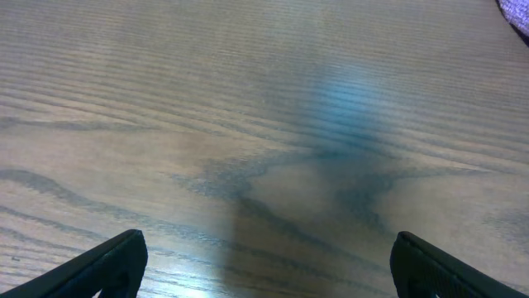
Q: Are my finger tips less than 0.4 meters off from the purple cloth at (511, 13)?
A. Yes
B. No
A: A
